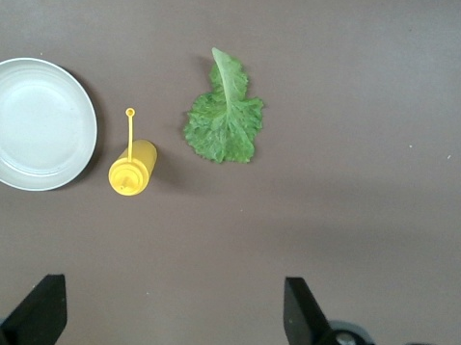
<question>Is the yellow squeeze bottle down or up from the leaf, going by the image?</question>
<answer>down</answer>
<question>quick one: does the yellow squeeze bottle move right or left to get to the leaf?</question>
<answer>right</answer>
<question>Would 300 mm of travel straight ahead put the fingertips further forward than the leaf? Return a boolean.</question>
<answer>false</answer>
